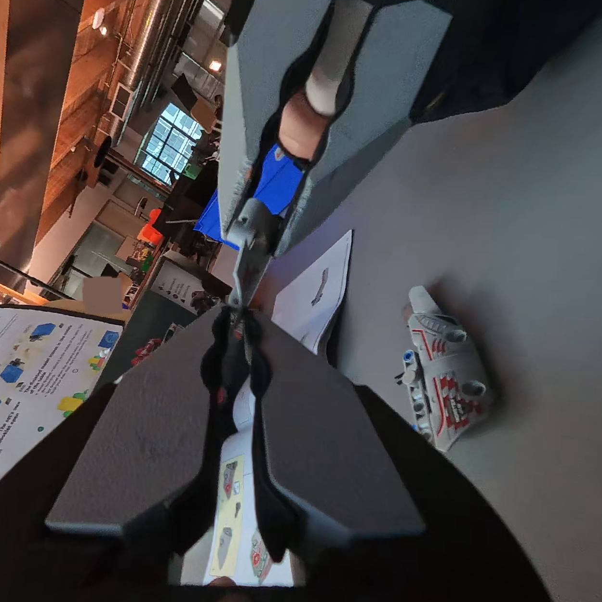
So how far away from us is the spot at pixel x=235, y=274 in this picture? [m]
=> 0.126 meters
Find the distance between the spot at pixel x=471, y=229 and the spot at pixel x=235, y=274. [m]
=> 0.186 meters
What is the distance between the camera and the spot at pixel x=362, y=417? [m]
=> 0.087 meters
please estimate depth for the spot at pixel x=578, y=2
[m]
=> 0.267 meters
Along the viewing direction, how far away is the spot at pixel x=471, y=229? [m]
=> 0.263 meters
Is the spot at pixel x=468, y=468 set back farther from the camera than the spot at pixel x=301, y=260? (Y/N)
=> N
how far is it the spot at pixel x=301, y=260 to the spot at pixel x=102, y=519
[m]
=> 0.438 meters
